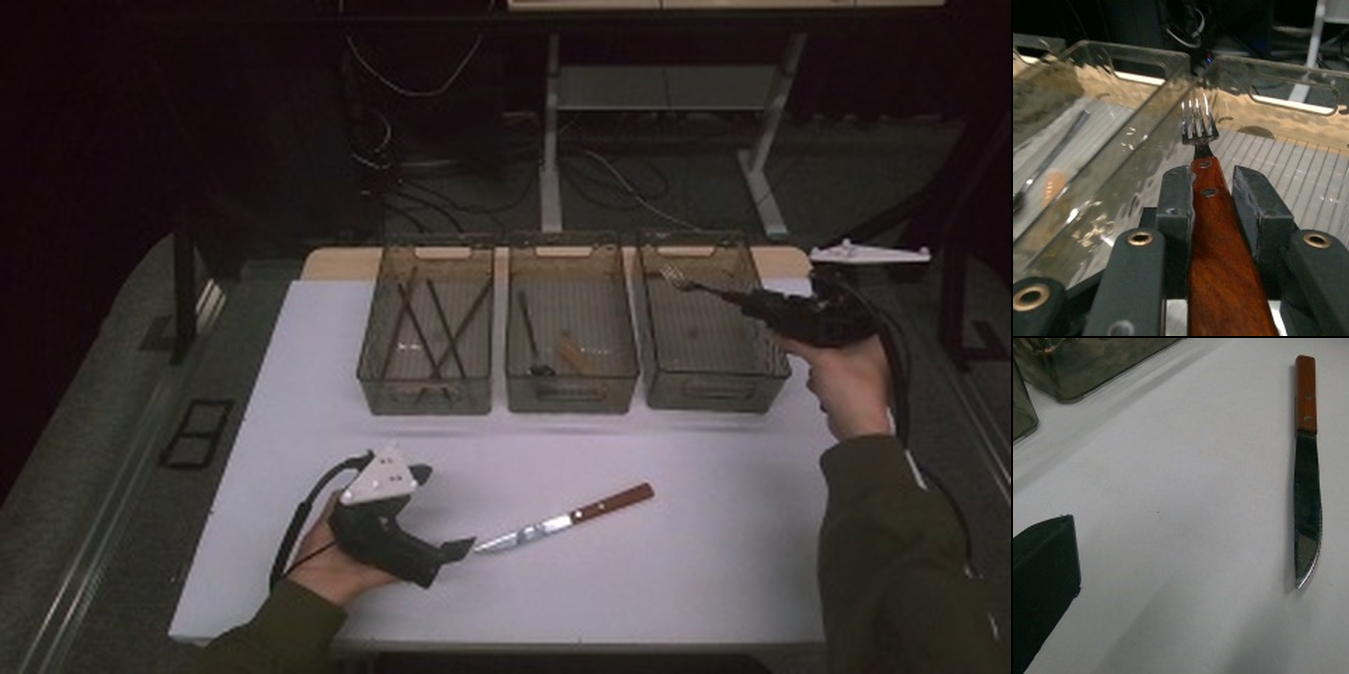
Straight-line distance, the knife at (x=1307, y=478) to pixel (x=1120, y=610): 5 inches.
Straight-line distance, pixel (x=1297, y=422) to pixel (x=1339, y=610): 5 inches.
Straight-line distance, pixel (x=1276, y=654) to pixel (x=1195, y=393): 7 inches.
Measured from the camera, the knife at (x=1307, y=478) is 6 inches away.
